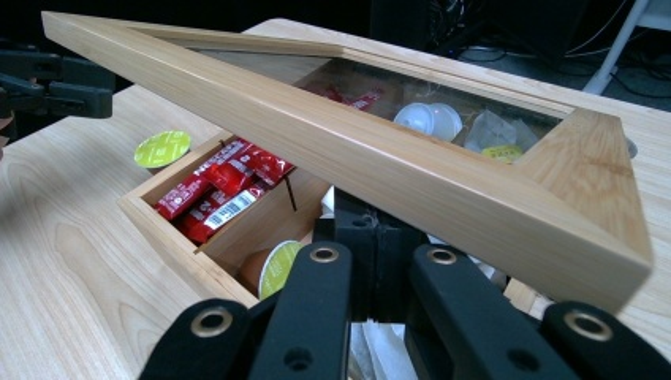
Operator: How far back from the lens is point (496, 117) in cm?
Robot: 24.5 cm
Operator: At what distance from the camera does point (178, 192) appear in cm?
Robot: 22.5 cm
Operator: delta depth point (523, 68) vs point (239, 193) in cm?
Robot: 140.9 cm
